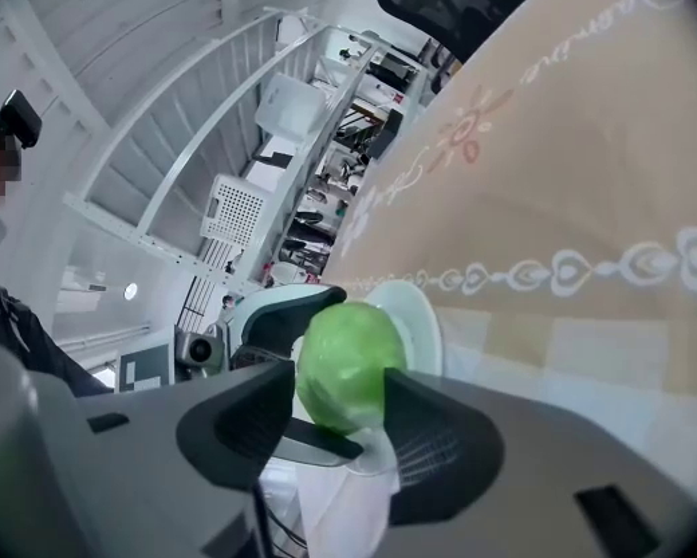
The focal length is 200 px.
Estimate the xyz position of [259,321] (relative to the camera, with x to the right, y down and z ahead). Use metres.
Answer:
(-0.078, 0.038, 0.168)

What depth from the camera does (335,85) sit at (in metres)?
1.432

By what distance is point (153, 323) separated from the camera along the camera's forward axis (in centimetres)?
474.4

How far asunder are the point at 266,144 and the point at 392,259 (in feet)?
5.092

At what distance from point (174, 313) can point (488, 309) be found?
7.379m

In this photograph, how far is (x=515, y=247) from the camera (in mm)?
88

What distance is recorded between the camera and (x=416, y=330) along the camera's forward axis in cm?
12.7

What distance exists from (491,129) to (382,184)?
0.256m

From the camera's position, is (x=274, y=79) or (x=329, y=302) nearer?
(x=329, y=302)

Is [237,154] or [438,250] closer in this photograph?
[438,250]

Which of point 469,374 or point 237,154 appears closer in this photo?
point 469,374

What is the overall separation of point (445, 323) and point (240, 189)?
0.764 meters

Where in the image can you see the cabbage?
(347,362)

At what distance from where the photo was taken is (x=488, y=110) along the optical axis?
0.409 ft

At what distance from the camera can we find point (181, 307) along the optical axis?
5.100 meters

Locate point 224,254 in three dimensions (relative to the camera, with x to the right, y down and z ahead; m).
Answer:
(-3.927, -0.747, 5.750)

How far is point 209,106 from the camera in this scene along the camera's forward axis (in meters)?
0.931

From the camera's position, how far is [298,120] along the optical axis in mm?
699
